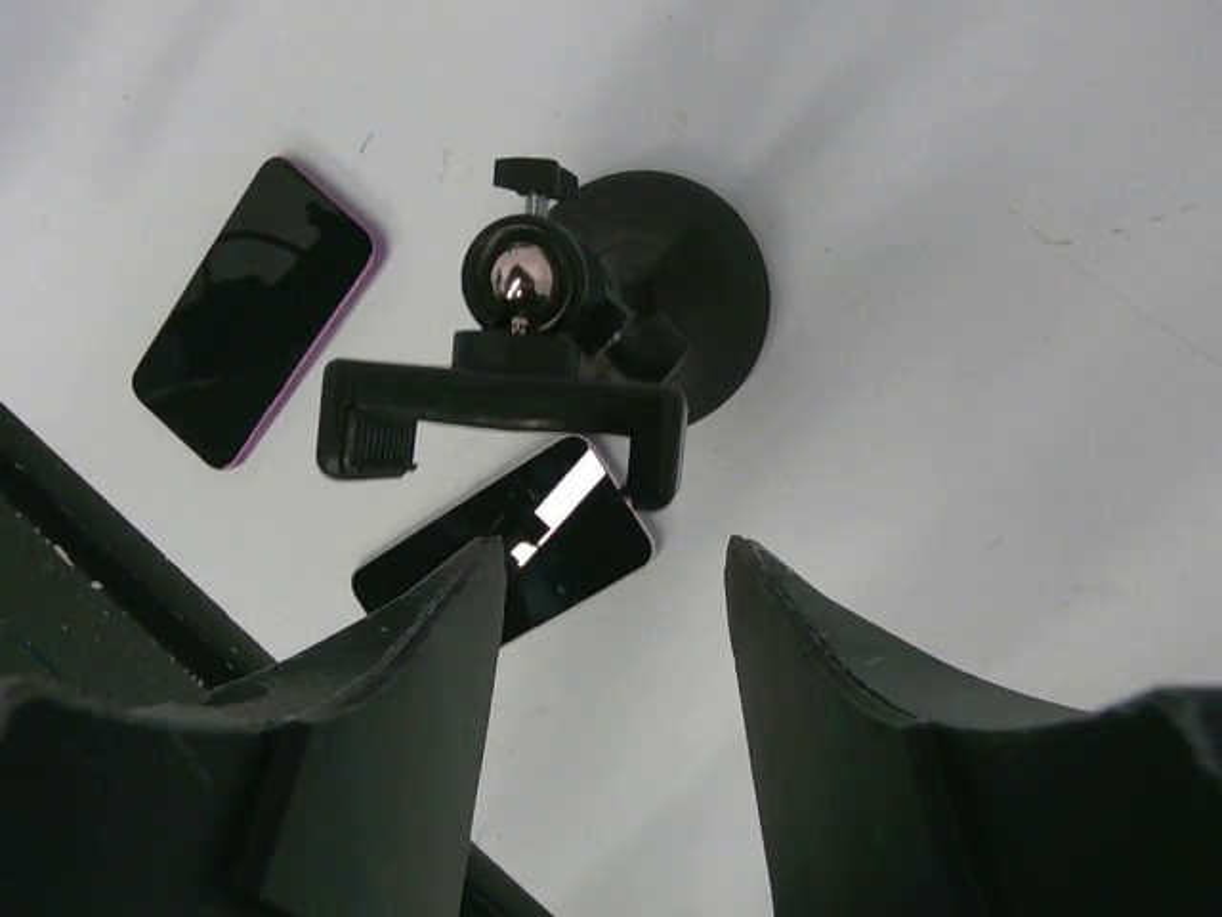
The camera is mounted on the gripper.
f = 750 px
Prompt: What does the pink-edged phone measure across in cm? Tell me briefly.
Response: 6.9 centimeters

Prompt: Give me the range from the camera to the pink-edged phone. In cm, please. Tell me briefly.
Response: 35.5 centimeters, roughly.

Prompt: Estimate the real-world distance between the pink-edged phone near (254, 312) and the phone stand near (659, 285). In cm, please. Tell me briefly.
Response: ~19.5 centimeters

